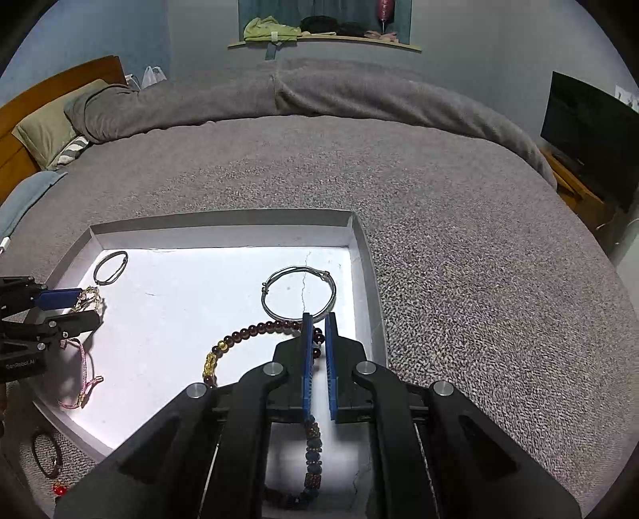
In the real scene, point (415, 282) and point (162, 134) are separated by 73 centimetres, point to point.
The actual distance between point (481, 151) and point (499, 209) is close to 26 centimetres.
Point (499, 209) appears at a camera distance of 25 centimetres.
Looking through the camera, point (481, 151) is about 40 centimetres away.
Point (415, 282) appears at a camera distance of 17 centimetres.
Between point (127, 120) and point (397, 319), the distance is 105 centimetres.
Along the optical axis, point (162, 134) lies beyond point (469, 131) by 7 centimetres.
